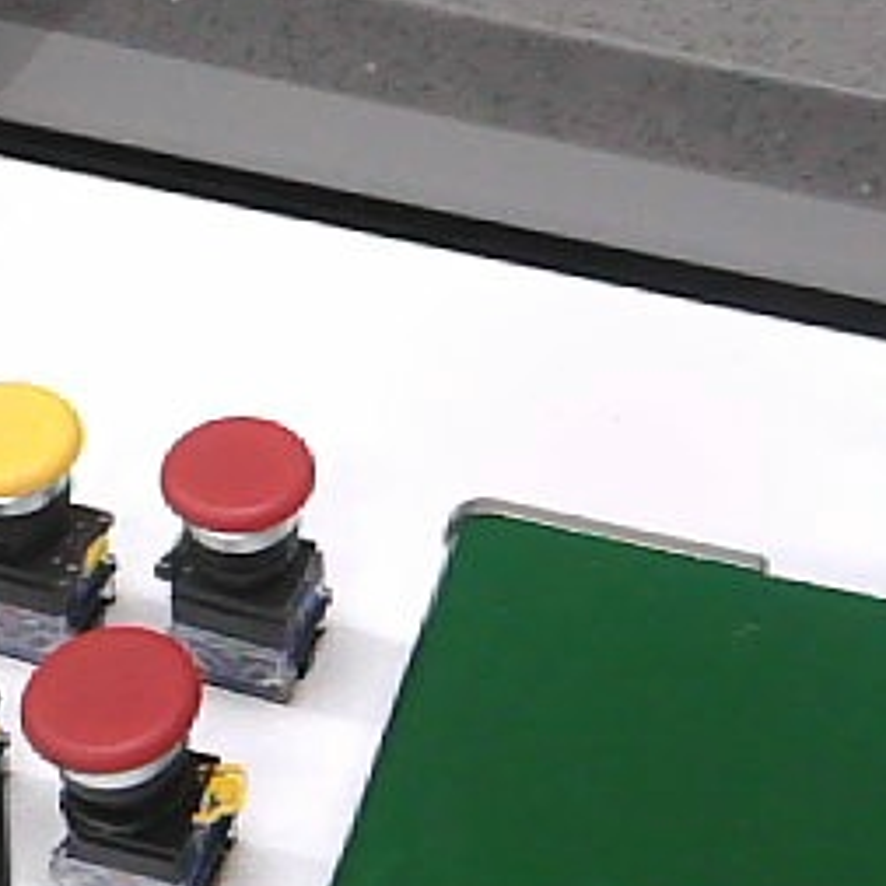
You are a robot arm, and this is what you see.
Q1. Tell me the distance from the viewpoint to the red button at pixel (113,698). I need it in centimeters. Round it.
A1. 37

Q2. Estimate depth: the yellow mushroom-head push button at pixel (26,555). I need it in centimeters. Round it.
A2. 44

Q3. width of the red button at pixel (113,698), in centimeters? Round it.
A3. 4

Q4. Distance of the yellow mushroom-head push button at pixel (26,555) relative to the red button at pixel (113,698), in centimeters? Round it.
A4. 8

